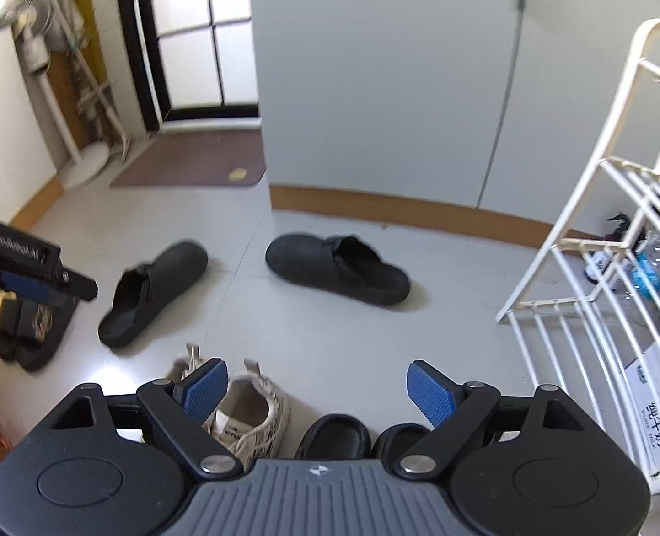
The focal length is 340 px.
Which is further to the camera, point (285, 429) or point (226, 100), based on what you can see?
point (226, 100)

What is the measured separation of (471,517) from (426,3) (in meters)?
0.638

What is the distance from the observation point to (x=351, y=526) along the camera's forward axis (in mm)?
41

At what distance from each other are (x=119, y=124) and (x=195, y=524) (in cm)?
153.0

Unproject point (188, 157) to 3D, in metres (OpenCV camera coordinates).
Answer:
(-0.494, -0.395, 1.080)

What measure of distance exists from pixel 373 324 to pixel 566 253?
586mm

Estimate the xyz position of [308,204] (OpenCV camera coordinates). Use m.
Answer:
(-0.051, -0.152, 0.807)

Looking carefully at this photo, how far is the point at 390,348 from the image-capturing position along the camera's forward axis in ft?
1.882

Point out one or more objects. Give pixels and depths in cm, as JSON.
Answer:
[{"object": "sneakers", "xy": [246, 414], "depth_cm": 43.5}]

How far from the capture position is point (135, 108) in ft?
3.816

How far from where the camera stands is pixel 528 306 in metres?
0.587

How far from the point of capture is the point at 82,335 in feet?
1.891

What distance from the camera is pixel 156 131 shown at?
1.246 metres

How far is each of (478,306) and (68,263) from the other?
1024 millimetres

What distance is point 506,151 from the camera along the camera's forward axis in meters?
0.600

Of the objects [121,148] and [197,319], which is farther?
[121,148]

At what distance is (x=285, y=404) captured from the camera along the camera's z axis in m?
0.455

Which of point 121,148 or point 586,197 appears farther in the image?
point 121,148
